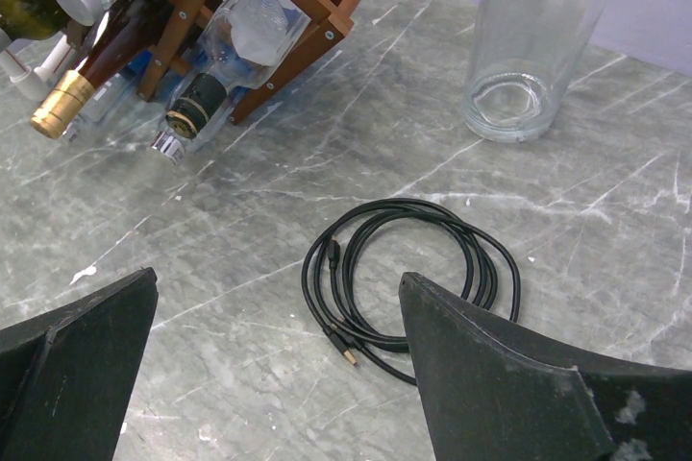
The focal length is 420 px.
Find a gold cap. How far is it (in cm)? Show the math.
Pixel: (73, 90)
Edges: (40, 133), (84, 77)
Apparent size = sqrt((84 - 40)^2 + (133 - 77)^2) = 71 px
Real size ≈ 6.7 cm
Distance = focal length * real size / apparent size = 420 * 6.7 / 71 = 39.6 cm
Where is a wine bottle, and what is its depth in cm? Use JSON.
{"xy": [31, 21], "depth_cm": 47.0}
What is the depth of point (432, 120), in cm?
46.3
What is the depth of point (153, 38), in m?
0.438
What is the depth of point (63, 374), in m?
0.090
